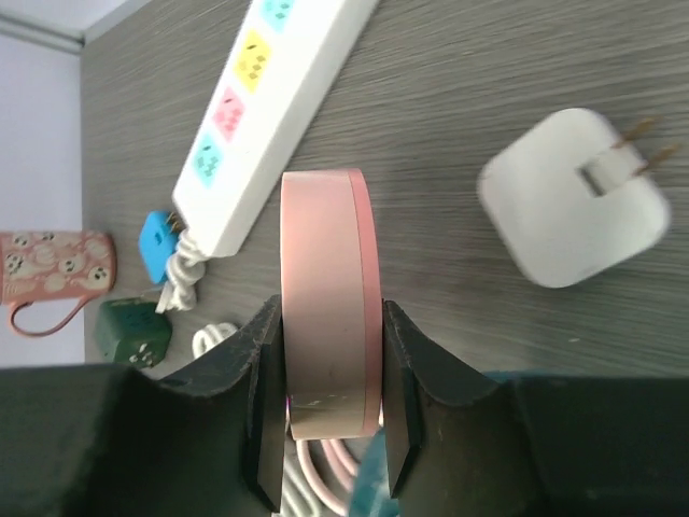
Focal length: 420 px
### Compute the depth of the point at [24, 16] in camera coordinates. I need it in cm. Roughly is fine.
59

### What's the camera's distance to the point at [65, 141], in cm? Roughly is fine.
66

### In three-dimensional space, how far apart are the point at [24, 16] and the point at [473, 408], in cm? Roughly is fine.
80

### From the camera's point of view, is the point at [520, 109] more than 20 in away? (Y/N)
N

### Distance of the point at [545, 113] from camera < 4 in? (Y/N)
N

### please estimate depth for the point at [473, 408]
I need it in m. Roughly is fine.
0.04

